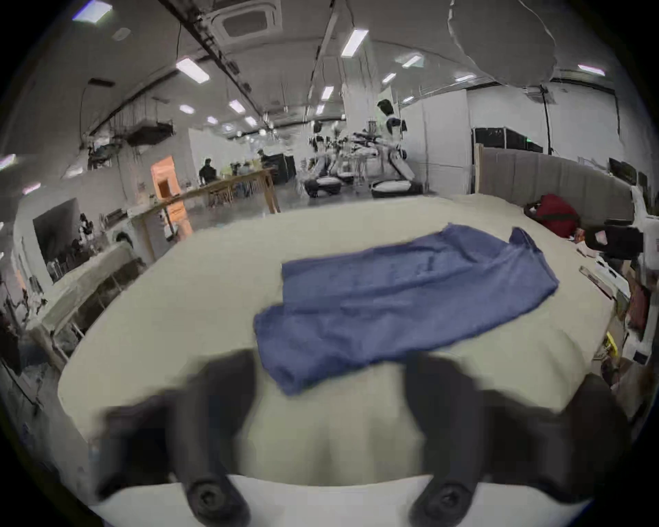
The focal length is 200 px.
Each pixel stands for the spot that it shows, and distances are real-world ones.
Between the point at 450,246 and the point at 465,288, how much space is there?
0.555ft

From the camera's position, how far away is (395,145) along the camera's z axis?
204.6 centimetres

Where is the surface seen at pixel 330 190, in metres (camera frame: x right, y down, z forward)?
(0.004, -1.424, 3.593)

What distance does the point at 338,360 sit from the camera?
8.97 inches

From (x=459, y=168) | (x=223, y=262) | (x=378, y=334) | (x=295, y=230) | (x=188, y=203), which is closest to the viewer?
(x=378, y=334)

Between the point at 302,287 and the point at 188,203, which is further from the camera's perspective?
the point at 188,203

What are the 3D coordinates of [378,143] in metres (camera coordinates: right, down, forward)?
(0.583, -1.465, 2.022)

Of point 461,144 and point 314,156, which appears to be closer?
point 461,144

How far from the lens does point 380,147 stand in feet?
7.285

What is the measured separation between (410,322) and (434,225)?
19.52 inches

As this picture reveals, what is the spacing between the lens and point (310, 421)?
0.553ft

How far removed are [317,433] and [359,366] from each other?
3.93 inches

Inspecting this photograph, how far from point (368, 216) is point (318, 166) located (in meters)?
3.183

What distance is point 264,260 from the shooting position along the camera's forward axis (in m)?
0.539

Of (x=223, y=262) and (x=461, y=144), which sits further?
(x=461, y=144)

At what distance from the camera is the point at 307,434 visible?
0.507 feet

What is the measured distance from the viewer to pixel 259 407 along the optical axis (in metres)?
0.183

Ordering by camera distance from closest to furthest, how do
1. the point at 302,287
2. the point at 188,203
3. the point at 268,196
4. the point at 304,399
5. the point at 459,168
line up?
the point at 304,399 < the point at 302,287 < the point at 268,196 < the point at 459,168 < the point at 188,203

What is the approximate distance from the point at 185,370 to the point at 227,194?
649.2 cm

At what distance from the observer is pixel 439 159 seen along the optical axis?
2565mm

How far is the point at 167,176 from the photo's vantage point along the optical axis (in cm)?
488.5

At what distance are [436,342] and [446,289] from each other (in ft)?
0.418

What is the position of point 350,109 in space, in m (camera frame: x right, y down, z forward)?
(0.604, -4.484, 4.490)
